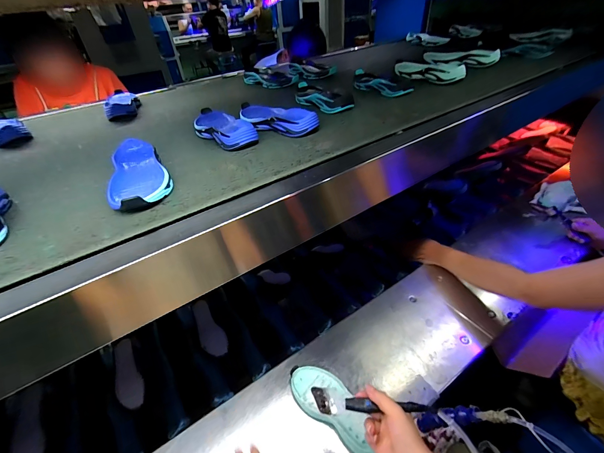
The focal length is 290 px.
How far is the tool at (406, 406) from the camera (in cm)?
42.9
